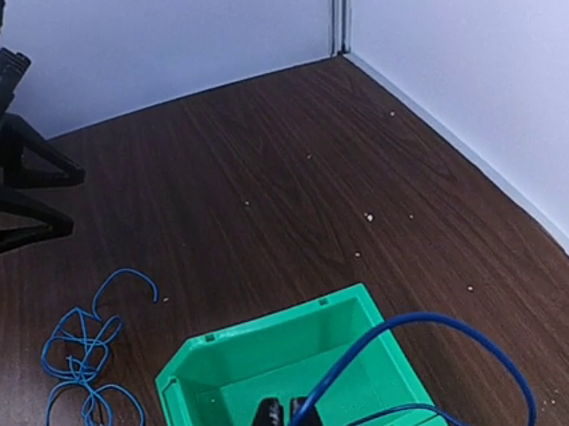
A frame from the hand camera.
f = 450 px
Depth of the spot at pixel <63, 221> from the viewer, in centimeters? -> 30.0
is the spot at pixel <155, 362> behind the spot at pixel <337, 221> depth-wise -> no
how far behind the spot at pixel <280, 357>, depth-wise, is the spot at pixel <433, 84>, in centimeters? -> 26.1
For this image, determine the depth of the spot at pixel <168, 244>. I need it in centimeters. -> 48.7
